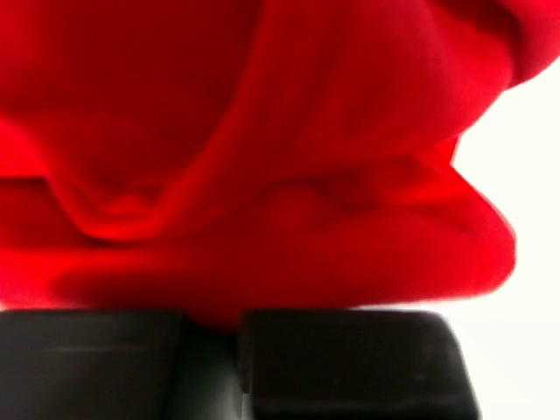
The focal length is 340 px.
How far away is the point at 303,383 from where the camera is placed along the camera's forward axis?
0.031 meters

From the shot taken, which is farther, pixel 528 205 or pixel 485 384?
pixel 485 384

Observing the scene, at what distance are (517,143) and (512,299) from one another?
0.272ft

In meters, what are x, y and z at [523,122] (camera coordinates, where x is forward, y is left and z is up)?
(0.141, -0.104, 0.038)

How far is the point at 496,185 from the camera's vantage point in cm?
15.1

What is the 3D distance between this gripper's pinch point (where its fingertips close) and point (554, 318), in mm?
165

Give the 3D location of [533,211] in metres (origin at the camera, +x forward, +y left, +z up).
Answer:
(0.157, -0.120, 0.001)

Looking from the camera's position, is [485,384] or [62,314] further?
[485,384]

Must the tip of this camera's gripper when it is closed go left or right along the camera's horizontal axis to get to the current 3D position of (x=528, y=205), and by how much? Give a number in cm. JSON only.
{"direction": "right", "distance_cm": 12.3}

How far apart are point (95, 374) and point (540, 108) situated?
0.577 feet

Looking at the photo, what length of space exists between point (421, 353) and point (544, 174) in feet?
0.533

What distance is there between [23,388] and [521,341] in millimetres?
230

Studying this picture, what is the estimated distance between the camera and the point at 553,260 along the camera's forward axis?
16.9cm

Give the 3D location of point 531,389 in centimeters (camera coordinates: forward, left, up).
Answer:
(20.2, -15.3, -10.5)

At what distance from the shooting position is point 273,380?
0.101 feet

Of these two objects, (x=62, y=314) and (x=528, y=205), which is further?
(x=528, y=205)

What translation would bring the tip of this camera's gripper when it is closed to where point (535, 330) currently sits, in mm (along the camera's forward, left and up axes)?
(36, -148, -47)

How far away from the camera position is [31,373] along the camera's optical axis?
3.1cm

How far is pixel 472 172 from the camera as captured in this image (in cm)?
14.7

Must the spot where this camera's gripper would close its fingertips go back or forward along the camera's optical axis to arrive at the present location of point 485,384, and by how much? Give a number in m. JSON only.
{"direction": "forward", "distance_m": 0.048}

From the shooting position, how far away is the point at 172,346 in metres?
0.038

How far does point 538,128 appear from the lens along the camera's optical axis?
0.143m

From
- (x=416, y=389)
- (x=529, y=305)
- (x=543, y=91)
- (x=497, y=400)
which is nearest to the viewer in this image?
(x=416, y=389)

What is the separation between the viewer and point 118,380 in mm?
31

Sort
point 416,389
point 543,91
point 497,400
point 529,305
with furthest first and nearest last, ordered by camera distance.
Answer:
point 497,400 → point 529,305 → point 543,91 → point 416,389

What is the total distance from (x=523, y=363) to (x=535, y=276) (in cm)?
5.9
